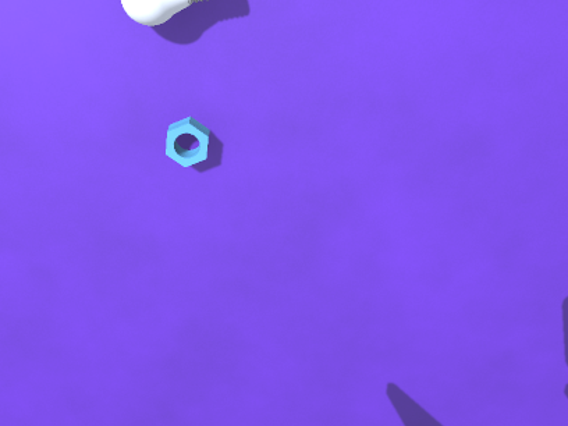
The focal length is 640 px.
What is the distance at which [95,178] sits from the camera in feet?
0.852

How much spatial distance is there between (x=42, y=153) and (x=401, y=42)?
14.8cm

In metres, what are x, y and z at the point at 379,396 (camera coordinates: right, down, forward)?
(0.048, 0.092, 0.322)

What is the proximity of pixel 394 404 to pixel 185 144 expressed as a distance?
0.172 metres

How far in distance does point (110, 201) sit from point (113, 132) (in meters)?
0.031

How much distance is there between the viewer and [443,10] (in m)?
0.237

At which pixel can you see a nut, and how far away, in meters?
(184, 153), 0.252 meters

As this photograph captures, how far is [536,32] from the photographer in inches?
9.55

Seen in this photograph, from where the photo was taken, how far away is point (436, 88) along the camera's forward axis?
9.85 inches

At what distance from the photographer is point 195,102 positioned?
24.7cm

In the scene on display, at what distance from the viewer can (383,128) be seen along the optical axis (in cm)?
25.7

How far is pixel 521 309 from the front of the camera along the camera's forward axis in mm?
301

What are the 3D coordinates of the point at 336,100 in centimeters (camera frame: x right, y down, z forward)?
(2.0, -4.3, 25.0)

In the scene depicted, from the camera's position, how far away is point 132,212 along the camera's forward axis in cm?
26.8

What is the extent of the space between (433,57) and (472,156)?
0.045m
